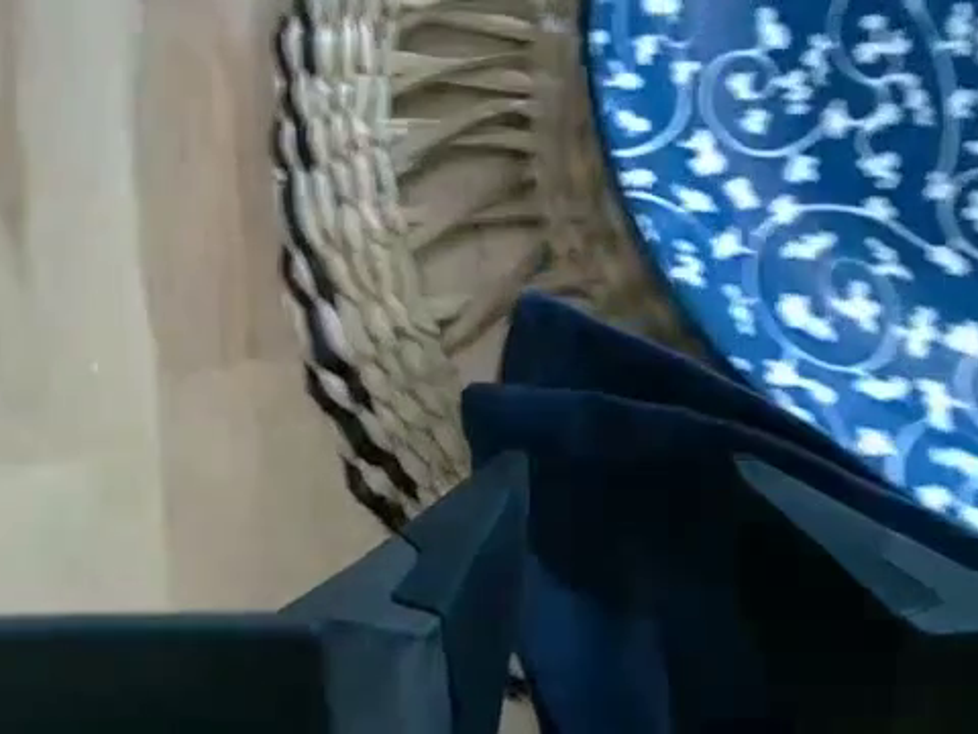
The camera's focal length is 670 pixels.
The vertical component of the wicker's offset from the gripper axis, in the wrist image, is 7.0 centimetres up.
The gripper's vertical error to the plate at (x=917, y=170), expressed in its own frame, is 4.7 centimetres up.
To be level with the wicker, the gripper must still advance 7.7 centimetres.
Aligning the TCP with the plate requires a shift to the right.
